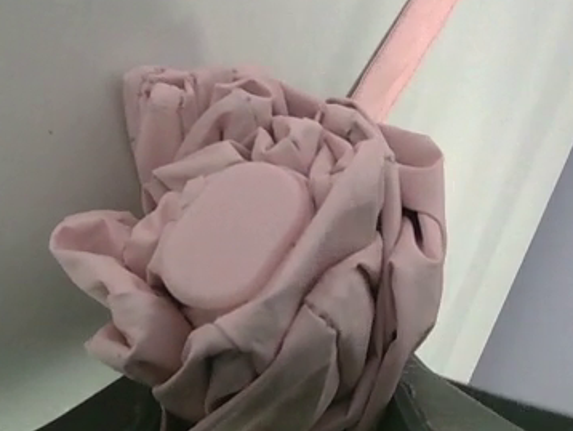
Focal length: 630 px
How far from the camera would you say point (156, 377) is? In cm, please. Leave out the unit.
9.8
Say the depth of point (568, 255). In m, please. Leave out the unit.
0.697
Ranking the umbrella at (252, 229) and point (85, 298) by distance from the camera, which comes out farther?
point (85, 298)
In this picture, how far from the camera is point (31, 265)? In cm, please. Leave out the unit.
11.4
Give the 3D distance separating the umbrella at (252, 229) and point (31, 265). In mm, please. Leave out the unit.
44
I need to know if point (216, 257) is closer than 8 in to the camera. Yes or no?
Yes.
